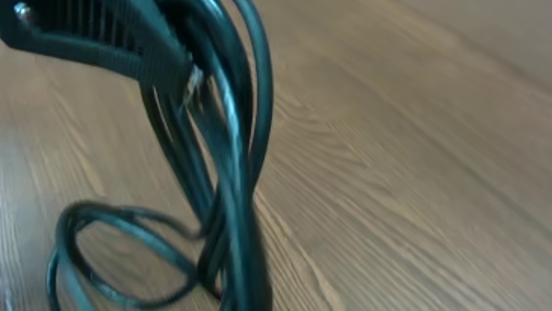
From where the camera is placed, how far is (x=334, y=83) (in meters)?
0.695

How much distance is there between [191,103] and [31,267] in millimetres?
490

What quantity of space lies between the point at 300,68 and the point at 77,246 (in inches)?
15.54

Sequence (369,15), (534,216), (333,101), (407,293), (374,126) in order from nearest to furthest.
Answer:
(407,293), (534,216), (374,126), (333,101), (369,15)

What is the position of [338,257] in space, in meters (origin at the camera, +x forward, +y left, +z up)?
(0.507, -0.062, -0.105)

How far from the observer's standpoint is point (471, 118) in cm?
62.0

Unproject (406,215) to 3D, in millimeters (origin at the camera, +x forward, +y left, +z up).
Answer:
(533, -137, -64)

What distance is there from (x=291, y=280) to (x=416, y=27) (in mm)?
455

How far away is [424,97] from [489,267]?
0.253 m

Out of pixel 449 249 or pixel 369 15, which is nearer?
pixel 449 249

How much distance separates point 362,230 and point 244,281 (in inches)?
16.32

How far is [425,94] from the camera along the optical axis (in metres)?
0.657

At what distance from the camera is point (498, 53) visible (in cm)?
69.0

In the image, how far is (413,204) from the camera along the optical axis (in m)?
0.541

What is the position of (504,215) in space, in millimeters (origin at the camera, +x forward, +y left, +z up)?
(520, -232, -61)

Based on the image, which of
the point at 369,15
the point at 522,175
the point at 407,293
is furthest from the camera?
the point at 369,15

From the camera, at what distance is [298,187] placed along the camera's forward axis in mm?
576

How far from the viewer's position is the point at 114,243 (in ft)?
1.808

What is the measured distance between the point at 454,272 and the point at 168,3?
1.398 ft

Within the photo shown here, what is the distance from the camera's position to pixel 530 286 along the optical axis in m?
0.466

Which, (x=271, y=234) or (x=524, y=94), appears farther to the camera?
(x=524, y=94)

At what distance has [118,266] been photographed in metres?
0.529
